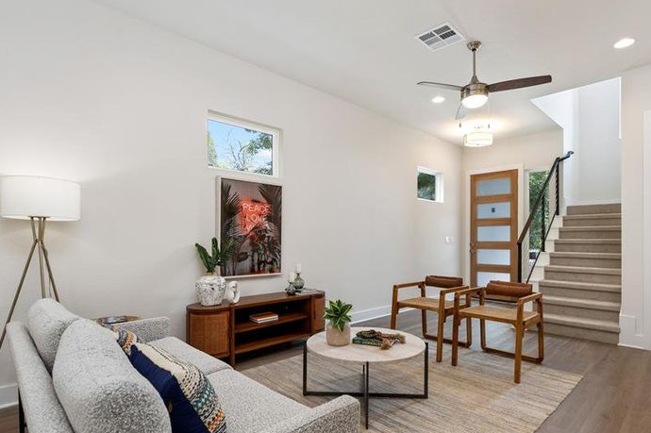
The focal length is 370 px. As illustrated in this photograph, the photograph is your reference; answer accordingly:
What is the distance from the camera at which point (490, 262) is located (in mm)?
6801

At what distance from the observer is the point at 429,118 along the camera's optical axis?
223 inches

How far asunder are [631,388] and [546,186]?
3700 mm

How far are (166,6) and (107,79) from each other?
30.3 inches

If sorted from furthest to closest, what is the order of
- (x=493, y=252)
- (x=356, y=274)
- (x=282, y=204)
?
(x=493, y=252) → (x=356, y=274) → (x=282, y=204)

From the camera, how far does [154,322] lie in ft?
8.61

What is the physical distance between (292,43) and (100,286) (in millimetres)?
2756

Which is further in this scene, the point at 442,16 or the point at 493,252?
the point at 493,252

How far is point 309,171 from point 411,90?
1.64m

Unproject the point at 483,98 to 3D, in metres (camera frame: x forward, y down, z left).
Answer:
(3.25, -1.04, -1.41)

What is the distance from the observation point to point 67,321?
5.11ft

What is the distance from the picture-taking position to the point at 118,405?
2.82ft

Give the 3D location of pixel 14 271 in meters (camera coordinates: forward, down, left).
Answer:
(2.74, 0.40, 2.19)

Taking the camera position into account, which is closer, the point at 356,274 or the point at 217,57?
the point at 217,57

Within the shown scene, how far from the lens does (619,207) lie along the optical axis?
5879 mm

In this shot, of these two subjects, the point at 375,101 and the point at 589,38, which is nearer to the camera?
the point at 589,38

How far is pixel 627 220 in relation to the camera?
3847mm

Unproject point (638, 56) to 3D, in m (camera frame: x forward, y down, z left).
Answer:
(3.67, -1.63, -3.20)

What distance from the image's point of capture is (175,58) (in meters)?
3.58

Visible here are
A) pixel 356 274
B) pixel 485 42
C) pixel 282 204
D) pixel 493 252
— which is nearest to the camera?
pixel 485 42

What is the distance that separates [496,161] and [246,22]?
5.29m

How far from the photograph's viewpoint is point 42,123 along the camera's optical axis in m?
2.92

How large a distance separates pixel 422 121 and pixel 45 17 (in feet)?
15.0
